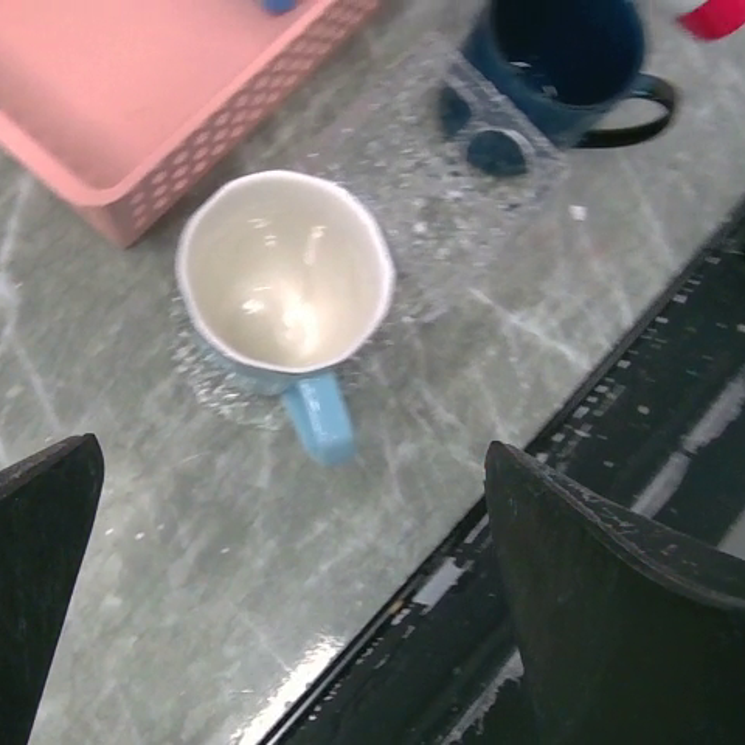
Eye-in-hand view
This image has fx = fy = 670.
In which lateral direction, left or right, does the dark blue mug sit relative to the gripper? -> right
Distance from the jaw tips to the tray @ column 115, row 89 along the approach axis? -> 28.7 cm
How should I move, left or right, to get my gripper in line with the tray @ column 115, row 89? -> left
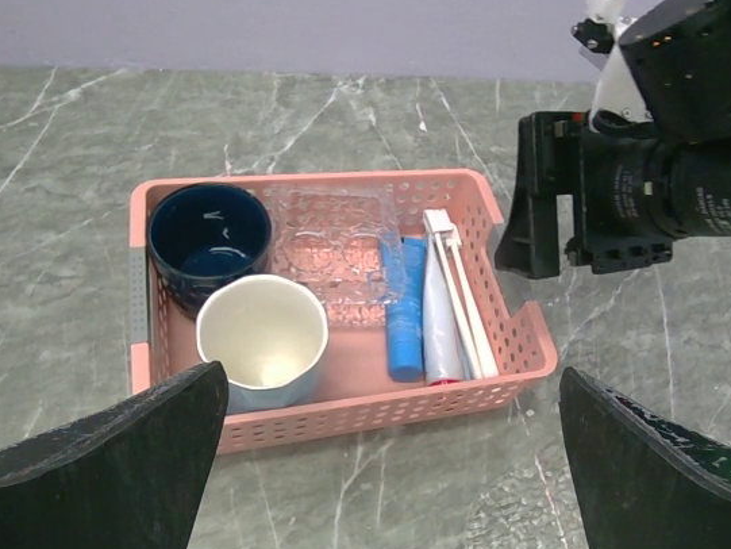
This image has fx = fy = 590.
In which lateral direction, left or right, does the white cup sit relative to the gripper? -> left
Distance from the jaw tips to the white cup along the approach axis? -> 16.1 cm
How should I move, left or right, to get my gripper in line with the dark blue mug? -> left
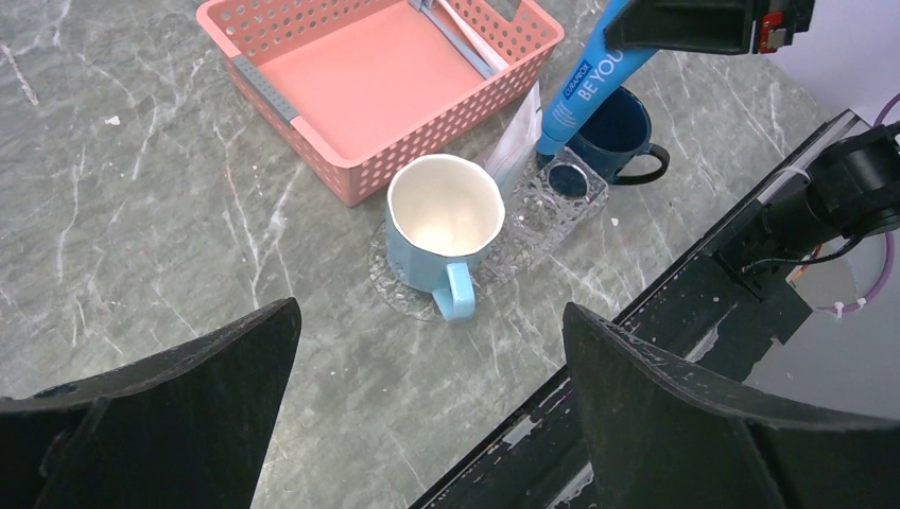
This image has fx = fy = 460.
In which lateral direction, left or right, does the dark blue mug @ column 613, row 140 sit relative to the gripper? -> right
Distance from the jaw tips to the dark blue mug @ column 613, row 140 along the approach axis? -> 31.9 cm
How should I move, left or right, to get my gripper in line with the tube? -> right
